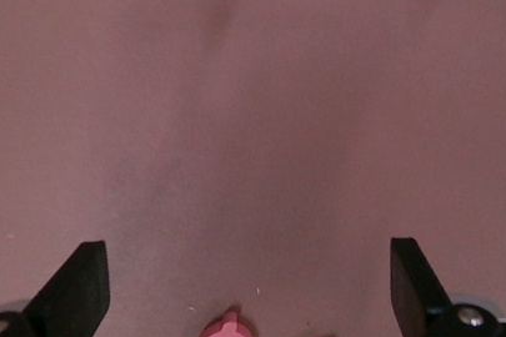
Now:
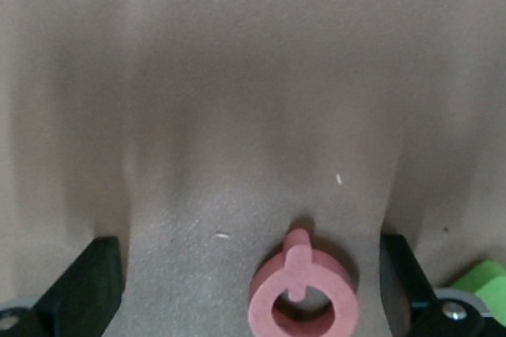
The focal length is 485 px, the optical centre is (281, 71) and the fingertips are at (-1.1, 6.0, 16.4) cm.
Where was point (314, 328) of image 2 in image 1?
out of view
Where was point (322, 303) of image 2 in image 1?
out of view
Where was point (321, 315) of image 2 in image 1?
out of view
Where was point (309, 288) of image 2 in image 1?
out of view
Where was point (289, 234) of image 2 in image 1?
[226, 313]
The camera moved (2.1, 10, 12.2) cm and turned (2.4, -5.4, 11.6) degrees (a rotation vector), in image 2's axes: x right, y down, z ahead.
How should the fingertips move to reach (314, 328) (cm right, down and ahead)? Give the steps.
Match in image 1: out of view, so can't triangulate
Depth by eye ≈ 14.9 cm
Right of the camera = (x − centre x) × depth / focal length = (314 − 281) × 14.9 / 485 = 1.0 cm
Down from the camera = (y − centre y) × depth / focal length = (328 − 71) × 14.9 / 485 = 7.9 cm
Offset = (right, down, depth) − fingertips = (1.0, 7.9, 14.9) − (-1.1, 6.0, 16.4) = (2.1, 1.9, -1.5) cm
Between the fingers? no
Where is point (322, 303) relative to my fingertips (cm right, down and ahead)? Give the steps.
Match in image 1: out of view, so can't triangulate
Depth by eye ≈ 15.0 cm
Right of the camera = (x − centre x) × depth / focal length = (322 − 281) × 15.0 / 485 = 1.3 cm
Down from the camera = (y − centre y) × depth / focal length = (303 − 71) × 15.0 / 485 = 7.2 cm
Offset = (right, down, depth) − fingertips = (1.3, 7.2, 15.0) − (-1.1, 6.0, 16.4) = (2.4, 1.2, -1.4) cm
Between the fingers? maybe
